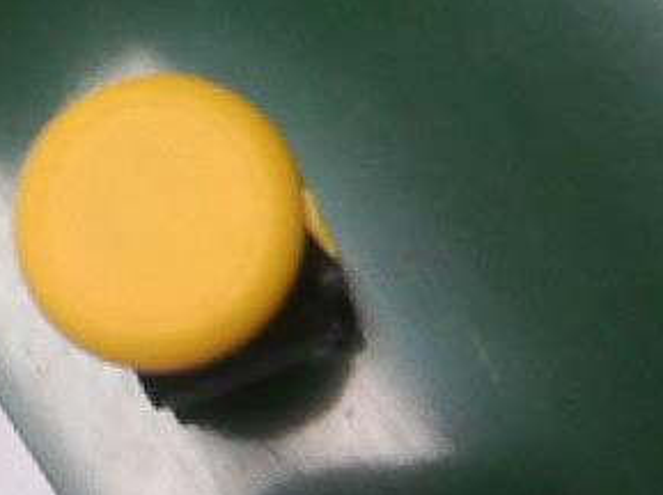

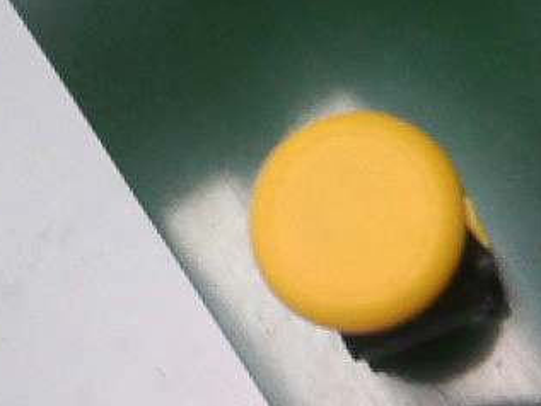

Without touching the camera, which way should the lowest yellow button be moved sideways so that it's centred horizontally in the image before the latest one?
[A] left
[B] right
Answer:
B
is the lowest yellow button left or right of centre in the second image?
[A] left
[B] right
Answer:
B
